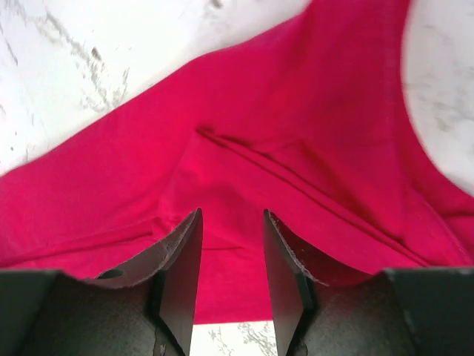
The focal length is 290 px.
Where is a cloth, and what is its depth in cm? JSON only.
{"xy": [286, 122], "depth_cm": 19.4}
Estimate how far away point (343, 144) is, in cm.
18.2
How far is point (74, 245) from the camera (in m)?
0.335
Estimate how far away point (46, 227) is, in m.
0.349
